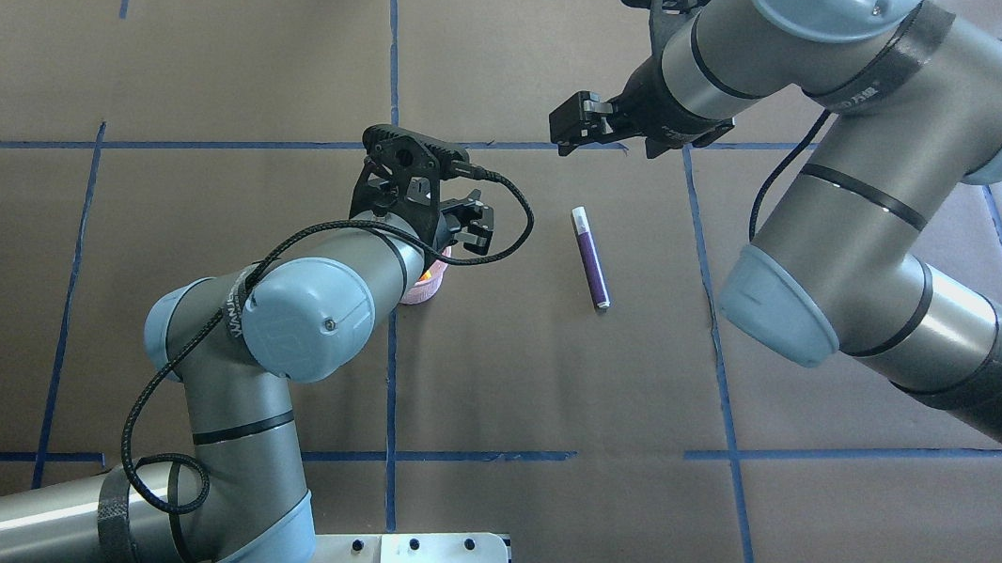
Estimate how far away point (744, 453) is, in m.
0.763
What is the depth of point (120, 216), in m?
0.857
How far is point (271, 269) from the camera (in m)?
0.460
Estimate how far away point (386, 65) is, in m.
0.942
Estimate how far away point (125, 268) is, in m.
0.828
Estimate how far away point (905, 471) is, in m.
0.760
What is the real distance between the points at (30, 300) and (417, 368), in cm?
48.9
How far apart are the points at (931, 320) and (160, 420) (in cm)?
72.8
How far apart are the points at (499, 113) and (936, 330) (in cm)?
60.5
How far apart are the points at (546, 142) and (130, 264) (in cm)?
57.0
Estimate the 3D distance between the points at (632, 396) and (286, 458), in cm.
47.2
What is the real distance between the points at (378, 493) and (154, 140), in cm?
54.4
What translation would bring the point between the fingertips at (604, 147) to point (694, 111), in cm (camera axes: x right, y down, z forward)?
0.9, -0.4, -18.4
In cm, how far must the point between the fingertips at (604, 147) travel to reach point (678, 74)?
19.7
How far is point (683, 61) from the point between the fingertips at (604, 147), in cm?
20.8
